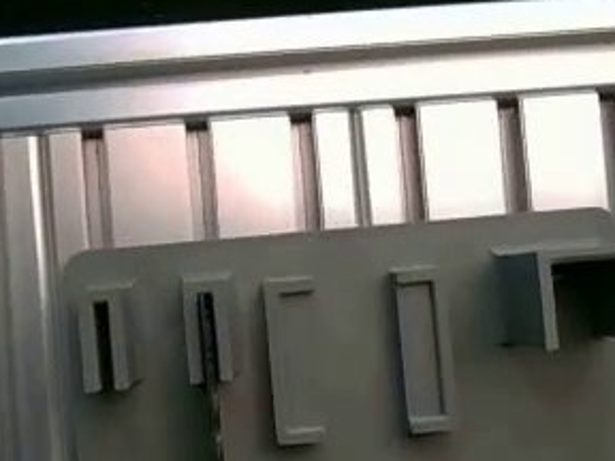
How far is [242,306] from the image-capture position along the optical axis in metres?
0.31

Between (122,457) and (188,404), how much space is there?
0.03m

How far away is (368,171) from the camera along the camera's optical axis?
1.060 feet

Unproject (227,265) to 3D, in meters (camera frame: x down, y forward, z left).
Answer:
(0.013, 0.308, 0.030)

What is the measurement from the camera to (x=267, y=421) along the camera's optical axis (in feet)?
1.01

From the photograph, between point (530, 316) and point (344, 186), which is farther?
point (344, 186)

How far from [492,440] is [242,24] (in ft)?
0.59

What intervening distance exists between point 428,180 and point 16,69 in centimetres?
16.0

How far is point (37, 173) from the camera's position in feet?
1.02

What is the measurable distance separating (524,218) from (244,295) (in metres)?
0.11

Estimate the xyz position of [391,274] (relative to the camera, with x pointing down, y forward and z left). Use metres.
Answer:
(0.016, 0.309, -0.030)

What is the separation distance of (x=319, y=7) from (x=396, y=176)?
0.87 metres

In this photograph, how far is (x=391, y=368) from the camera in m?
0.31

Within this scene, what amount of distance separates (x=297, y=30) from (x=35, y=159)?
11.0cm

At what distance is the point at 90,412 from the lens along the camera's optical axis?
302 mm

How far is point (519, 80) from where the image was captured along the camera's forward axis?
0.33m

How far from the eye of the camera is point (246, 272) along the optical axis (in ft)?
1.01

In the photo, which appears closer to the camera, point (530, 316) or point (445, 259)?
point (530, 316)

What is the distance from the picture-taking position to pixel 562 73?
0.33 m

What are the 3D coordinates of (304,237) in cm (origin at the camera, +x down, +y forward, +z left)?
(0.3, 31.2, 0.2)

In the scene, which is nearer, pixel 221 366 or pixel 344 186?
pixel 221 366
